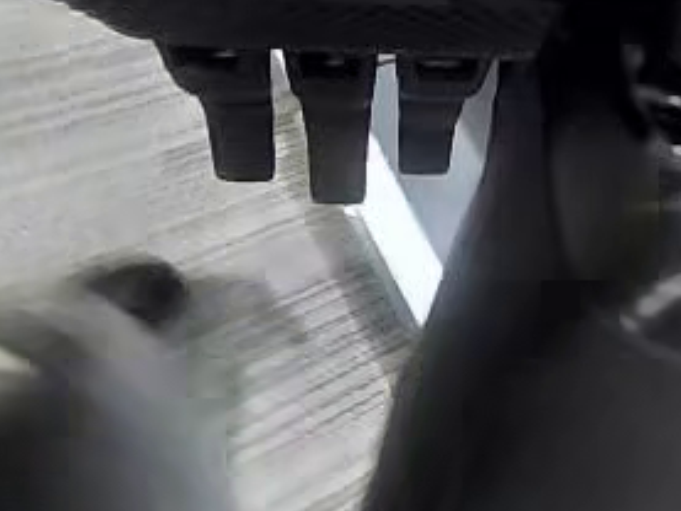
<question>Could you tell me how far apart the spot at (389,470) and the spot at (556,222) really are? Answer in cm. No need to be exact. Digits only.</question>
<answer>5</answer>
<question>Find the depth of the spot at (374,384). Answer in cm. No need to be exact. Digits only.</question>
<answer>63</answer>
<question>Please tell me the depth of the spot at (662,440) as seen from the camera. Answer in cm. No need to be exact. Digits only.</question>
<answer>7</answer>
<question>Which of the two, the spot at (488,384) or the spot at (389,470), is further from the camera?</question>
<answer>spot at (389,470)</answer>
